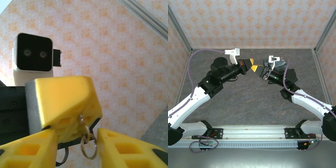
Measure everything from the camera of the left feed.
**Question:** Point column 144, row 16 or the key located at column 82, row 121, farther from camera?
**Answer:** Point column 144, row 16 lies farther out.

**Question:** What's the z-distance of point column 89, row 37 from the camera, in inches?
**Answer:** Roughly 27.8 in from the viewpoint.

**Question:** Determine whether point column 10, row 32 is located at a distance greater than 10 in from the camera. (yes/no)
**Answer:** Yes.

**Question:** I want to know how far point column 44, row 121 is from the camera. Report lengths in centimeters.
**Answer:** Close to 8.1 cm.

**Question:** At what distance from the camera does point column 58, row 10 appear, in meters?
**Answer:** 0.700 m, roughly.

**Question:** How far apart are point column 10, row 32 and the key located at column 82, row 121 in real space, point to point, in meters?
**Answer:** roughly 0.767 m

